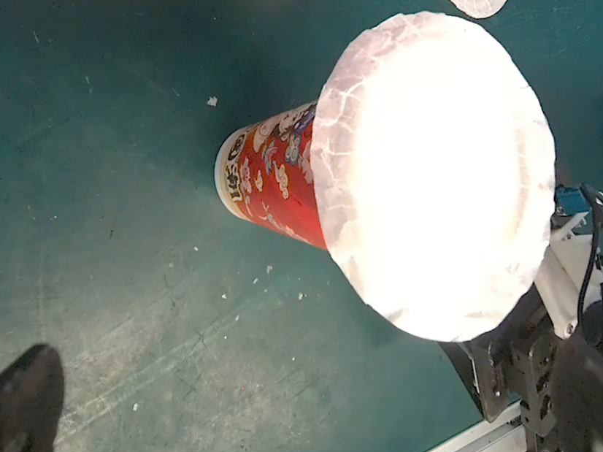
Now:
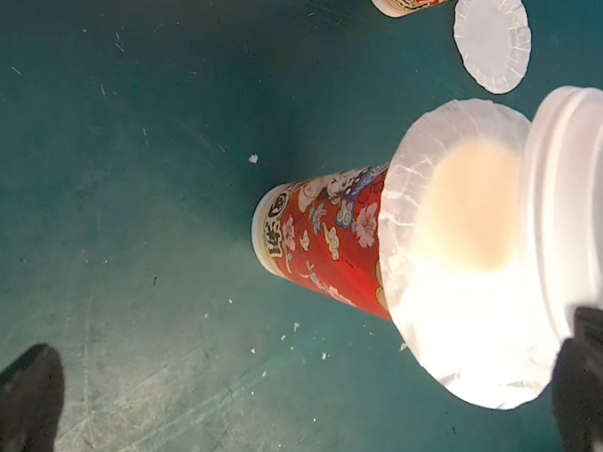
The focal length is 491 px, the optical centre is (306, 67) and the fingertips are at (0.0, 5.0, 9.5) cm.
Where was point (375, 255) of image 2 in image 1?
[313, 190]
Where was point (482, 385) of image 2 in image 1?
[434, 318]
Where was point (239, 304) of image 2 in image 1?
[206, 250]
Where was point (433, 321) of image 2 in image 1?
[377, 255]
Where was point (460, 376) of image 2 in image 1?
[407, 311]
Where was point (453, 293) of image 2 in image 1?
[403, 223]
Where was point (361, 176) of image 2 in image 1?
[310, 108]
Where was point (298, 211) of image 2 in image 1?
[253, 151]
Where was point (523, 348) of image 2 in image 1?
[483, 277]
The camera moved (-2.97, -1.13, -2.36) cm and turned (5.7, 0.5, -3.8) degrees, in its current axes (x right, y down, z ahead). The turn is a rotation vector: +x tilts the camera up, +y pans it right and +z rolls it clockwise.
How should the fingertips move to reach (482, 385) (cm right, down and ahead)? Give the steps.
In image 1: (434, 318)
Lens distortion: small
With the camera's turn undone = (434, 318) rotated by (-5.7, -0.5, 3.8) degrees = (417, 391)
Parallax in x = 417 - 482 = -65 px
Pixels from centre = 417 - 306 = 111 px
Depth = (focal length * move right - pixels from centre * move ahead) / parallax = (491 * (-2.97) - 111 * (-2.36)) / (-65) = (-1458.27 - (-261.96)) / (-65) = -1196.31 / (-65) = 18.4 cm
Right of the camera ≈ 6.6 cm
Down from the camera ≈ 11.1 cm
Offset = (right, down, depth) - fingertips = (6.6, 11.1, 18.4) - (0.0, 5.0, 9.5) = (6.6, 6.1, 8.9) cm
If I closed now, would that point be between the fingertips? no
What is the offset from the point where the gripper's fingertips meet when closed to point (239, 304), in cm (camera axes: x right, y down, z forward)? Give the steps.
In image 1: (206, 250)
Lens distortion: small
With the camera's turn undone = (206, 250) rotated by (-5.7, -0.5, 3.8) degrees = (183, 301)
Parallax in x = 183 - 239 = -56 px
Pixels from centre = 183 - 306 = -123 px
Depth = (focal length * move right - pixels from centre * move ahead) / parallax = (491 * (-2.97) - (-123) * (-2.36)) / (-56) = (-1458.27 - 290.28) / (-56) = -1748.55 / (-56) = 31.2 cm
Right of the camera ≈ -4.2 cm
Down from the camera ≈ 14.0 cm
Offset = (right, down, depth) - fingertips = (-4.2, 14.0, 31.2) - (0.0, 5.0, 9.5) = (-4.2, 9.0, 21.7) cm
If I closed now, would that point be between the fingertips? no
